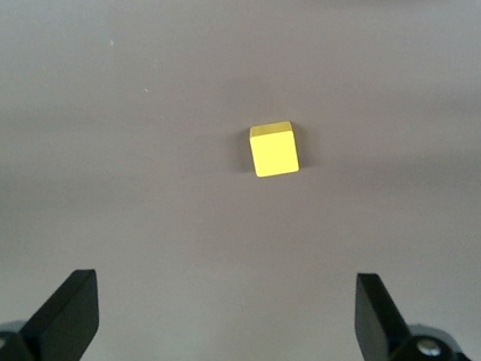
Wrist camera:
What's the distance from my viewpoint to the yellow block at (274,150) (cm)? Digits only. 50.6
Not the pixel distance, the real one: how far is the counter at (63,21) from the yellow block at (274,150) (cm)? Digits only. 29.0
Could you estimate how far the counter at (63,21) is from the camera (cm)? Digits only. 51.3
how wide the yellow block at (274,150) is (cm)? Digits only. 5.1
